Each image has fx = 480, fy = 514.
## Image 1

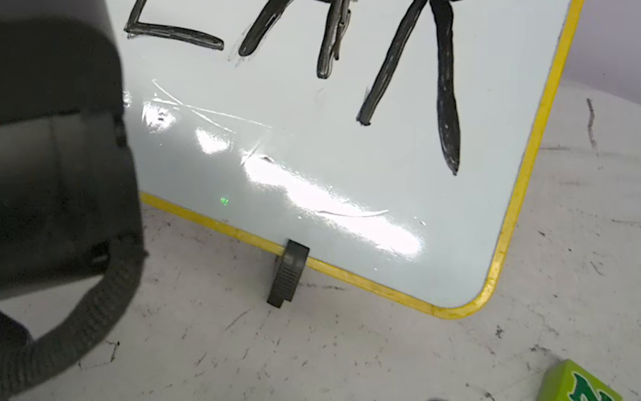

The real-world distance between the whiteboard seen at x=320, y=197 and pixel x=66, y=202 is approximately 0.23 metres.
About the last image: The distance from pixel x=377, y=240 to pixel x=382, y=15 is 0.13 metres.
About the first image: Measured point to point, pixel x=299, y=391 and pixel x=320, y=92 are 0.16 metres apart.
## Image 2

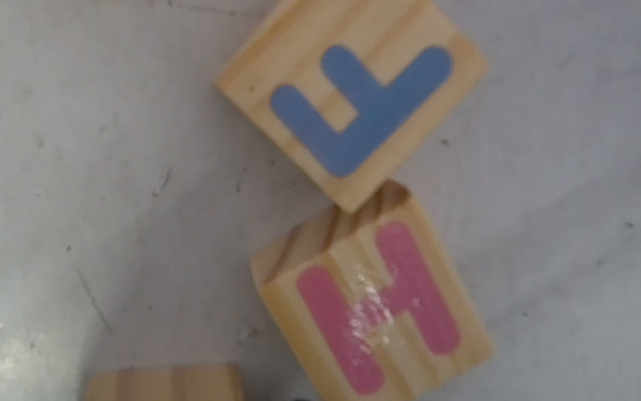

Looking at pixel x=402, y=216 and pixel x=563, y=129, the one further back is pixel x=563, y=129.
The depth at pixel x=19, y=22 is 0.07 metres.
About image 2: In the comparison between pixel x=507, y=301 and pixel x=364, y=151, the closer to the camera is pixel x=364, y=151.
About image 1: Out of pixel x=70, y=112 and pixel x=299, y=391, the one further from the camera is pixel x=299, y=391.
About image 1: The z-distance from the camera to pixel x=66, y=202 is 0.07 metres.
